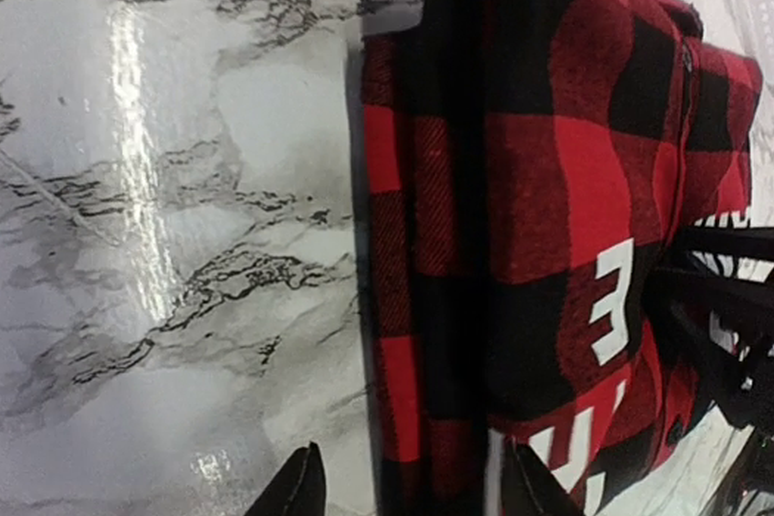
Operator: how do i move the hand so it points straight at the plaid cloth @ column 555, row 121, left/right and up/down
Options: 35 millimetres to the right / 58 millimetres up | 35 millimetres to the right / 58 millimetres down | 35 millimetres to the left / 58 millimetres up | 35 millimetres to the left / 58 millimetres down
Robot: 35 millimetres to the right / 58 millimetres up
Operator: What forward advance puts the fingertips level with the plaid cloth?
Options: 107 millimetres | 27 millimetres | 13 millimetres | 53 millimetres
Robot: 53 millimetres
